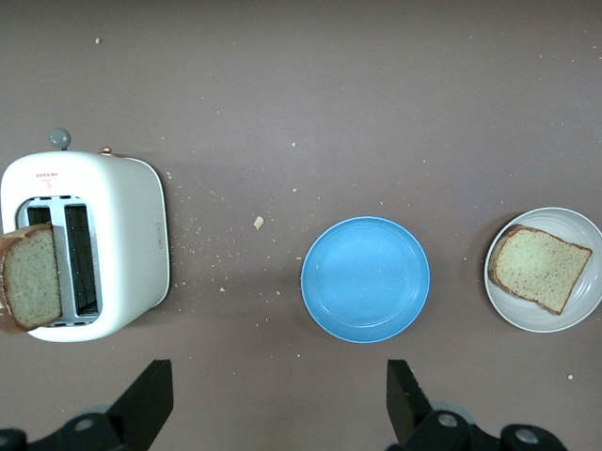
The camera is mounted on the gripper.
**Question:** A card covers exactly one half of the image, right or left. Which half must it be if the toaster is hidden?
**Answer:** left

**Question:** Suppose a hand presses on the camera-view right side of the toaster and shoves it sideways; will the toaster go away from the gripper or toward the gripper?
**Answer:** away from the gripper

